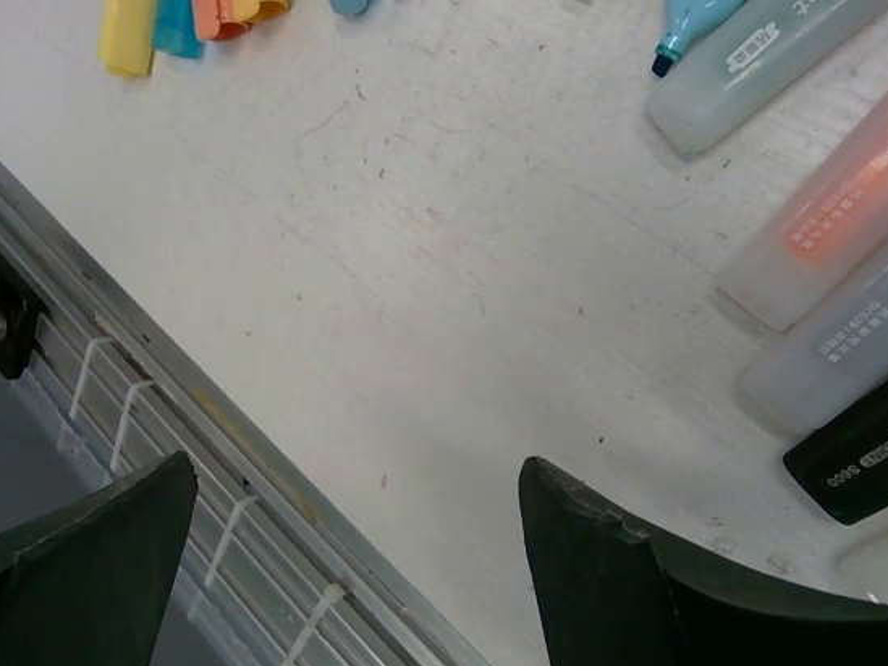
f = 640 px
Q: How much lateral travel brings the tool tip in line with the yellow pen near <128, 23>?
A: Left by 11.5 cm.
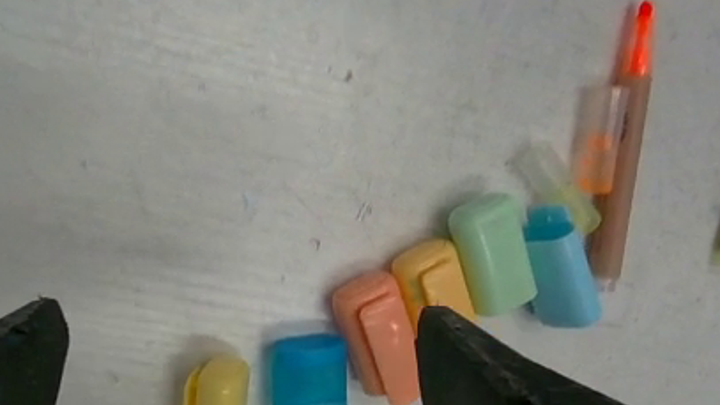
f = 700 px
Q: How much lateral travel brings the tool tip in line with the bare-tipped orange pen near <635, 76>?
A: Right by 13.8 cm.
